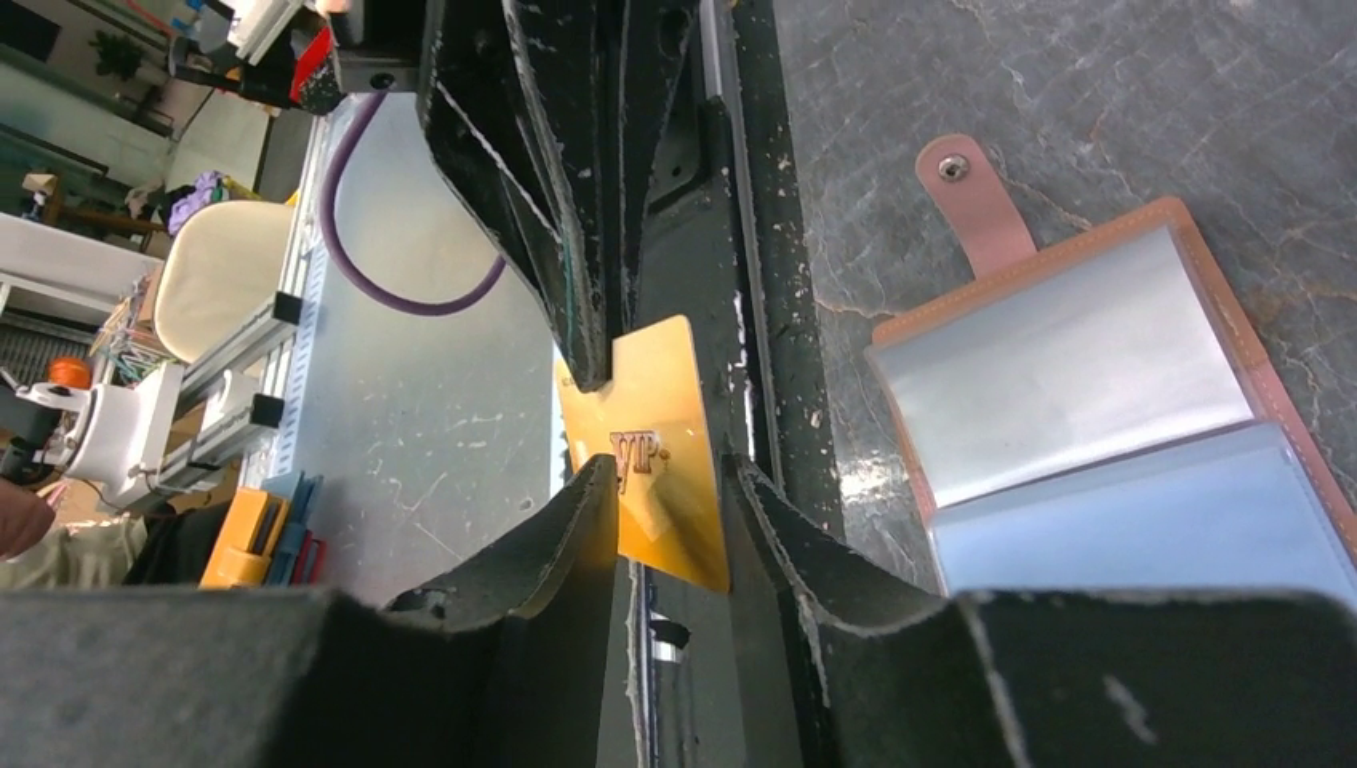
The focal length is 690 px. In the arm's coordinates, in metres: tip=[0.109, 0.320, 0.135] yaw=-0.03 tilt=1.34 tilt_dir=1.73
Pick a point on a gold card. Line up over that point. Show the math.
Gold card: at (637, 423)
Spot straight below the gripper: (669, 465)
Error right in the picture: about -0.006 m
Error up in the picture: about 0.011 m
Picture right, in the arm's axes = (cos(yaw), sin(yaw)) = (cos(-0.03), sin(-0.03)) = (1.000, -0.030)
Picture up, in the arm's axes = (-sin(yaw), cos(yaw)) = (0.030, 1.000)
Move = error right * picture right + error up * picture up = -0.006 * (1.000, -0.030) + 0.011 * (0.030, 1.000) = (-0.006, 0.011) m
New position = tip + move = (0.109, 0.320) + (-0.006, 0.011) = (0.103, 0.331) m
Length of the move = sqrt((-0.006)^2 + 0.011^2) = 0.013 m
Lined up before moving (within 0.02 m)? 0.013 < 0.02, so yes
